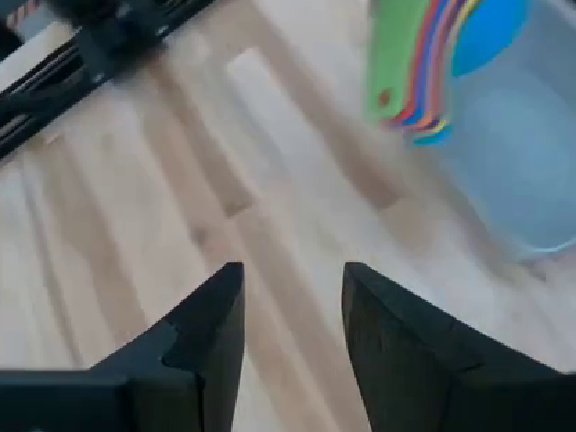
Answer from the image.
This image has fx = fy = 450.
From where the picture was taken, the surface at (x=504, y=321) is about 38.4 cm away.
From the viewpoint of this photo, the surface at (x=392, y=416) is 8.0 cm away.
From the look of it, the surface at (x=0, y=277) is 54.9 cm from the camera.
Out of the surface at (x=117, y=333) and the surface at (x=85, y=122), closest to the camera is the surface at (x=117, y=333).
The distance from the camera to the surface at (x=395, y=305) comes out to 8.3 cm.
